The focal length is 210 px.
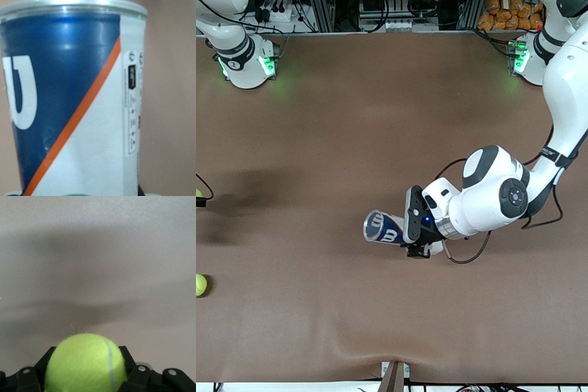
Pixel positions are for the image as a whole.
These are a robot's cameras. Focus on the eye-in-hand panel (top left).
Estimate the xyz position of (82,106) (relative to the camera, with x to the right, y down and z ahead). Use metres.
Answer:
(-0.006, 0.003, 0.082)

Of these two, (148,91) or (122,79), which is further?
(148,91)

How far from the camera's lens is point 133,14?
0.084 m

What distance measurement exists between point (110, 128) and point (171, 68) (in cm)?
35.1

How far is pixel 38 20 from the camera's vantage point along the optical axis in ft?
0.248

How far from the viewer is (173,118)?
1.155ft

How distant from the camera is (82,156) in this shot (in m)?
0.086

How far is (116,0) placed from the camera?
7.7 cm

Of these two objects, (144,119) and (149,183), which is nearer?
(149,183)

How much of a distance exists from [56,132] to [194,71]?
1.240ft

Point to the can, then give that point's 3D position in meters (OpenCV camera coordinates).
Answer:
(75,118), at (-0.009, 0.008, 0.083)

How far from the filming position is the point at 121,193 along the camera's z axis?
3.70 inches

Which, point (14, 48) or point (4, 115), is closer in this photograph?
point (14, 48)

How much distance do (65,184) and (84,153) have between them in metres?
0.016

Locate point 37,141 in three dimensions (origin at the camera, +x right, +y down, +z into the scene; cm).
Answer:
(-2.6, 1.9, 8.8)

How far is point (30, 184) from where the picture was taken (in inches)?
3.68

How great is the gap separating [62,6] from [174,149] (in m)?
0.309

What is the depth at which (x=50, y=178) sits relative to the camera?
8.8cm
